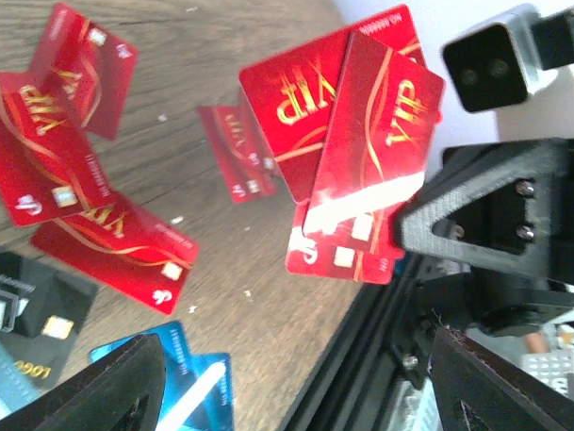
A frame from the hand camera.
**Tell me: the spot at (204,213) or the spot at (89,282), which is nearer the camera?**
spot at (89,282)

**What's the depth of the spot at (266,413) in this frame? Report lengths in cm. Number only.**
25.0

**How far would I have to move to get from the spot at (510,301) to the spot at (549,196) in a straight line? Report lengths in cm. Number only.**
21.2

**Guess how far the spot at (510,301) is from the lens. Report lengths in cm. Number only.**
33.6

